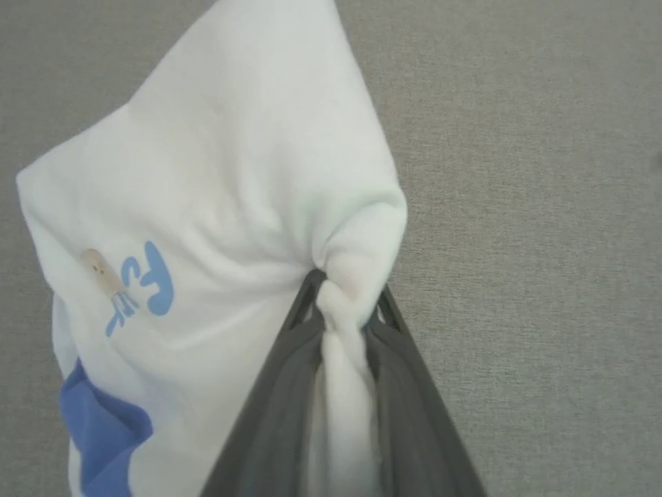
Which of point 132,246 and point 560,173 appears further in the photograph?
point 560,173

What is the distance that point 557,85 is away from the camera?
0.235m

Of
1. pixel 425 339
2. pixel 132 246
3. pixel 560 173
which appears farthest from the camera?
pixel 560 173

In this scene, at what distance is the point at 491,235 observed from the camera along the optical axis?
19.1 centimetres

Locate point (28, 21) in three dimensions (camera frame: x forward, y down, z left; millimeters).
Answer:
(228, -162, 216)

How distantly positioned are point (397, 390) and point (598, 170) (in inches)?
9.22

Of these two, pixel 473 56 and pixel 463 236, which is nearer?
pixel 463 236

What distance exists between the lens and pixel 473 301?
0.591 feet

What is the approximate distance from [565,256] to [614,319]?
44mm

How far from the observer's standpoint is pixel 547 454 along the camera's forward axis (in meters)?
0.164

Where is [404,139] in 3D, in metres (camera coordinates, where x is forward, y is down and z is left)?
(0.206, -0.066, -0.045)

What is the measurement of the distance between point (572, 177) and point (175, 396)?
248mm

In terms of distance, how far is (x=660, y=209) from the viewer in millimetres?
213

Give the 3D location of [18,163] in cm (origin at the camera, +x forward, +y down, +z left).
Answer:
(19.0, -5.0, 18.1)

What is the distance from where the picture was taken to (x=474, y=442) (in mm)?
161

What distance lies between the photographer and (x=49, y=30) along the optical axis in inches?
8.85

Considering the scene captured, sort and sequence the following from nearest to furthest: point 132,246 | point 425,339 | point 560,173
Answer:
point 132,246, point 425,339, point 560,173

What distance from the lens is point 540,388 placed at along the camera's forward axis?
17.4 centimetres

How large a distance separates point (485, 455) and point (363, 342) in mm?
128

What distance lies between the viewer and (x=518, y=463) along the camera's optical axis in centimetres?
16.1

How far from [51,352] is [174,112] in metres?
0.136

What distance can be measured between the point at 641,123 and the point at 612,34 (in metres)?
0.090

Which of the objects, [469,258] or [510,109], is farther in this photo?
[510,109]
